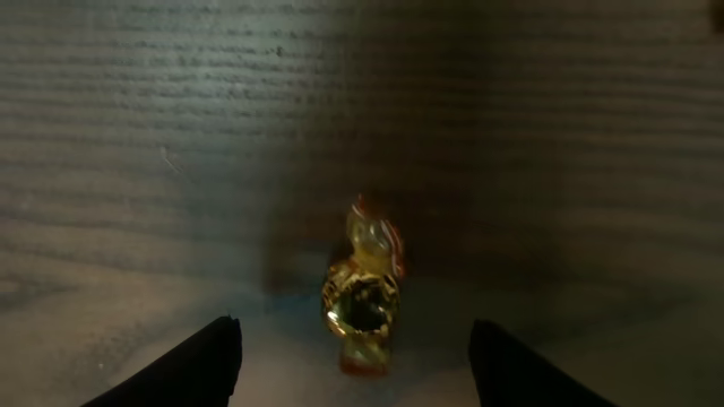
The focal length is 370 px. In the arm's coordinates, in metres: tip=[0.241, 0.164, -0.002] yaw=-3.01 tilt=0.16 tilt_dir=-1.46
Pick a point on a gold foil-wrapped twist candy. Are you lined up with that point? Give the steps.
Gold foil-wrapped twist candy: pixel (364, 287)
Spot straight below the gripper: (361, 320)
Offset right in the picture ≈ 0.001 m
Offset up in the picture ≈ 0.011 m
Picture right, in the arm's axes = (cos(yaw), sin(yaw)) = (cos(-3.01), sin(-3.01)) = (-0.991, -0.131)
Picture up, in the arm's axes = (-sin(yaw), cos(yaw)) = (0.131, -0.991)
Move = offset right · picture right + offset up · picture up = 0.001 · (-0.991, -0.131) + 0.011 · (0.131, -0.991) = (0.000, -0.011) m
Goal = tip + move = (0.241, 0.164) + (0.000, -0.011) = (0.241, 0.153) m
Length of the move = √(0.000² + (-0.011)²) = 0.011 m
Lined up (within 0.02 m)? 0.011 < 0.02, so yes
